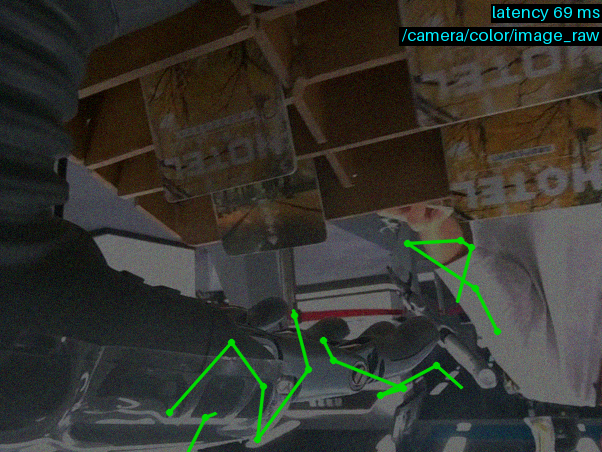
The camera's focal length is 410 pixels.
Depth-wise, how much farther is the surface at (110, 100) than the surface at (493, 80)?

About 0.064 m.

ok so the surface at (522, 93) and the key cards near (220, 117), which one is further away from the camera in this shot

I think the key cards near (220, 117).

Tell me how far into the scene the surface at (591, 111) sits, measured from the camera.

It's 0.132 m away.

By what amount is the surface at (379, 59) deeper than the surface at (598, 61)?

That's about 0.023 m.

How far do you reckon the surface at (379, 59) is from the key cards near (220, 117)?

About 0.058 m apart.

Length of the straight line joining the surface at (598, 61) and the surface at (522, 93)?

0.020 m

